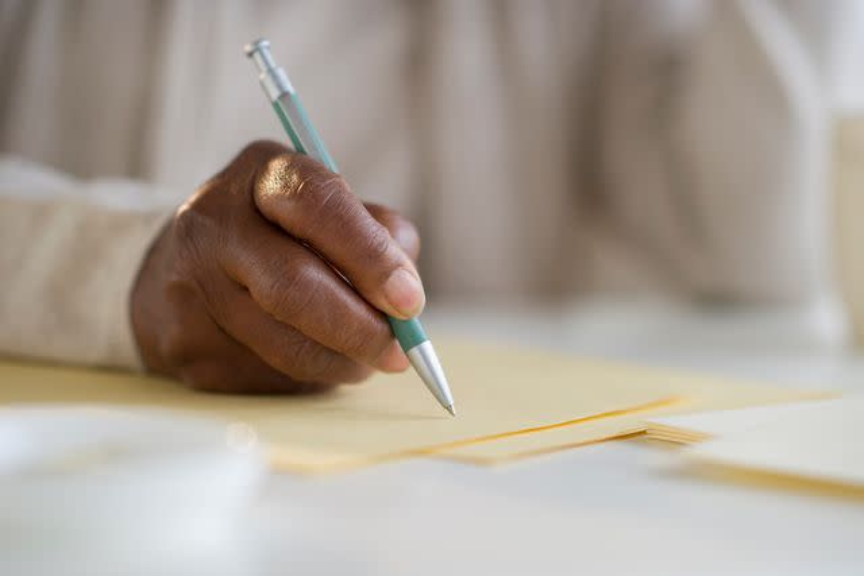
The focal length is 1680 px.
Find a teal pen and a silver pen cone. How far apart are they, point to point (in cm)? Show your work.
Teal pen: pixel (319, 153), depth ≈ 54.8 cm
Silver pen cone: pixel (432, 374), depth ≈ 52.0 cm
Offset across the image ≈ 8.0 cm
Depth offset = 54.8 - 52.0 = 2.8 cm
Straight-line distance = √(offset across the image² + depth offset²) = √(8.0² + 2.8²) = 8.5 cm
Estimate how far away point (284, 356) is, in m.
0.534
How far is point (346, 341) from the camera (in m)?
0.520
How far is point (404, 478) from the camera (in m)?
0.448
